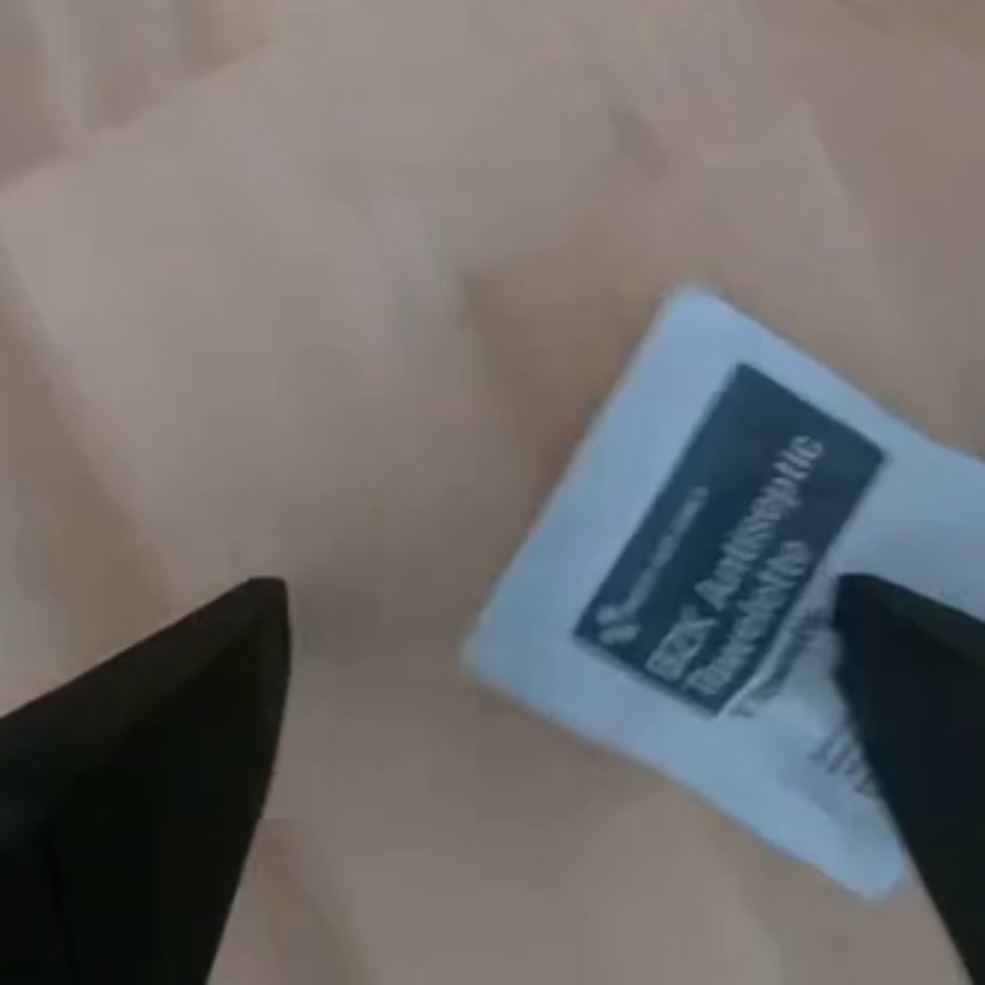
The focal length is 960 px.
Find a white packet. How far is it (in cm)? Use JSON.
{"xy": [752, 485], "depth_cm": 11.1}
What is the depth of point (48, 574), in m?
0.119
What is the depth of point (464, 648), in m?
0.115
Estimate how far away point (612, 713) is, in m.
0.114
